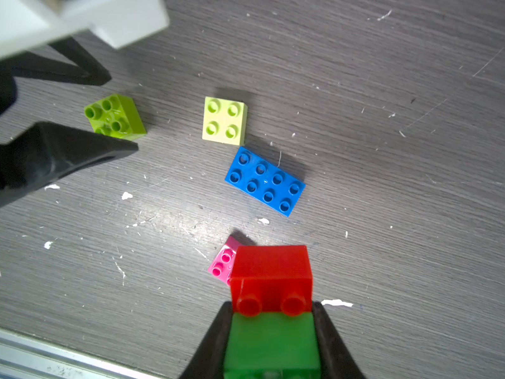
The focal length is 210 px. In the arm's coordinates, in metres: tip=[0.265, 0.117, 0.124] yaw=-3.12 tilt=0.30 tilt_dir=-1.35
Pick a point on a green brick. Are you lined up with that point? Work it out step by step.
Green brick: pixel (270, 341)
Going straight down, the gripper lands at: (287, 225)
Gap right in the picture ≈ -0.002 m
Gap up in the picture ≈ 0.007 m (measured in the arm's xy plane; from this camera angle, the point appears below the landing spot)
Picture right, in the arm's axes = (cos(yaw), sin(yaw)) = (cos(-3.12), sin(-3.12)) = (-1.000, -0.022)
Picture up, in the arm's axes = (-sin(yaw), cos(yaw)) = (0.022, -1.000)
Move = gap right × picture right + gap up × picture up = -0.002 × (-1.000, -0.022) + 0.007 × (0.022, -1.000) = (0.002, -0.007) m
Target = tip + move = (0.265, 0.117) + (0.002, -0.007) = (0.267, 0.110) m
Distance to move = √(0.002² + (-0.007)²) = 0.007 m
Lined up (within 0.02 m)? 0.007 < 0.02, so yes
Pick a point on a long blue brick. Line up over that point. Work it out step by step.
Long blue brick: pixel (264, 182)
Going straight down, the gripper lands at: (287, 225)
Gap right in the picture ≈ -0.018 m
Gap up in the picture ≈ 0.042 m
Picture right, in the arm's axes = (cos(yaw), sin(yaw)) = (cos(-3.12), sin(-3.12)) = (-1.000, -0.022)
Picture up, in the arm's axes = (-sin(yaw), cos(yaw)) = (0.022, -1.000)
Move = gap right × picture right + gap up × picture up = -0.018 × (-1.000, -0.022) + 0.042 × (0.022, -1.000) = (0.019, -0.042) m
Target = tip + move = (0.265, 0.117) + (0.019, -0.042) = (0.284, 0.075) m
Distance to move = √(0.019² + (-0.042)²) = 0.046 m
Lined up before moving (within 0.02 m)? 0.046 ≥ 0.02, so no
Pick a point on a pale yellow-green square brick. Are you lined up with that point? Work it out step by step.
Pale yellow-green square brick: pixel (224, 121)
Going straight down, the gripper lands at: (287, 225)
Gap right in the picture ≈ -0.051 m
Gap up in the picture ≈ 0.089 m
Picture right, in the arm's axes = (cos(yaw), sin(yaw)) = (cos(-3.12), sin(-3.12)) = (-1.000, -0.022)
Picture up, in the arm's axes = (-sin(yaw), cos(yaw)) = (0.022, -1.000)
Move = gap right × picture right + gap up × picture up = -0.051 × (-1.000, -0.022) + 0.089 × (0.022, -1.000) = (0.053, -0.088) m
Target = tip + move = (0.265, 0.117) + (0.053, -0.088) = (0.318, 0.029) m
Distance to move = √(0.053² + (-0.088)²) = 0.103 m
Lined up (within 0.02 m)? 0.103 ≥ 0.02, so no
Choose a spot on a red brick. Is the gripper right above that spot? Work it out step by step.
Red brick: pixel (270, 273)
Going straight down, the gripper lands at: (287, 225)
Gap right in the picture ≈ -0.002 m
Gap up in the picture ≈ 0.025 m (measured in the arm's xy plane; from this camera angle, the point appears below the landing spot)
Picture right, in the arm's axes = (cos(yaw), sin(yaw)) = (cos(-3.12), sin(-3.12)) = (-1.000, -0.022)
Picture up, in the arm's axes = (-sin(yaw), cos(yaw)) = (0.022, -1.000)
Move = gap right × picture right + gap up × picture up = -0.002 × (-1.000, -0.022) + 0.025 × (0.022, -1.000) = (0.003, -0.025) m
Target = tip + move = (0.265, 0.117) + (0.003, -0.025) = (0.268, 0.092) m
Distance to move = √(0.003² + (-0.025)²) = 0.025 m
Lined up (within 0.02 m)? 0.025 ≥ 0.02, so no
